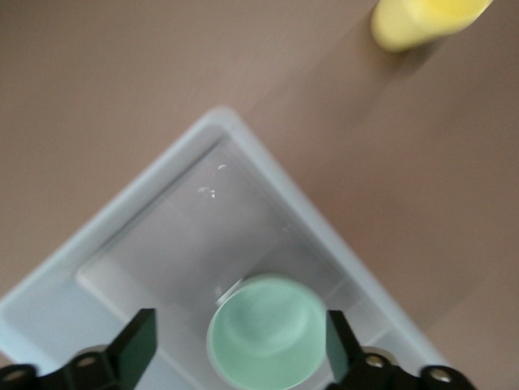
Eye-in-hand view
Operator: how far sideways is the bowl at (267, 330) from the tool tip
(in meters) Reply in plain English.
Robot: Maybe 0.016 m right.
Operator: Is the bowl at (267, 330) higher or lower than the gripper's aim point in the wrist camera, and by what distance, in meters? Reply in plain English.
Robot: You need 0.106 m down.
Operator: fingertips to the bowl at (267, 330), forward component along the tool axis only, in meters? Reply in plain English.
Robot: 0.188 m forward.
